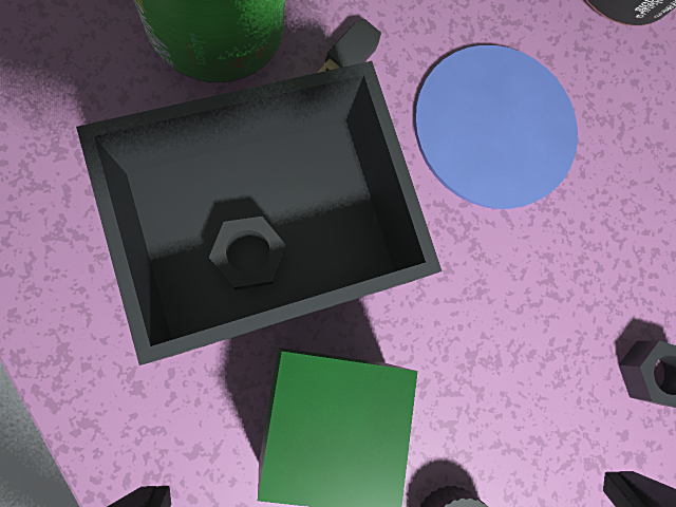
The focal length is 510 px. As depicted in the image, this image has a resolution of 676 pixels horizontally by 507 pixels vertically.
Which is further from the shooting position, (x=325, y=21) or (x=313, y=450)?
(x=325, y=21)

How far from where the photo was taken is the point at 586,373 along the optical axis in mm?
281

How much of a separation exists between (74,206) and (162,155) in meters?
0.05

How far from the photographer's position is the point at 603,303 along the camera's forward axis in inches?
11.38

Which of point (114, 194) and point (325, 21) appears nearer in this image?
point (114, 194)

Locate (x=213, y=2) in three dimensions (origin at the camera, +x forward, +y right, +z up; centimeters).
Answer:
(20.7, -5.0, 10.1)

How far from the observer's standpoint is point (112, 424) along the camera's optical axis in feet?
0.80

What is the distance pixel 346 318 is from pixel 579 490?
154 mm

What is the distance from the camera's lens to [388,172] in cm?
23.6

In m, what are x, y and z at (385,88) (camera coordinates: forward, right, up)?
(0.290, 0.027, 0.094)

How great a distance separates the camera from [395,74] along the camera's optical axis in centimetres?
29.2

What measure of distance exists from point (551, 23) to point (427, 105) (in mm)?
102

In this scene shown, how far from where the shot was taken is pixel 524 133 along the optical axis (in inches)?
11.55

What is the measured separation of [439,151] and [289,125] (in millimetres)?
85

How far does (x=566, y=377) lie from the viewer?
0.916 feet

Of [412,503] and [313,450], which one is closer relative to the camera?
[313,450]

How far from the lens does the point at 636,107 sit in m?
0.31
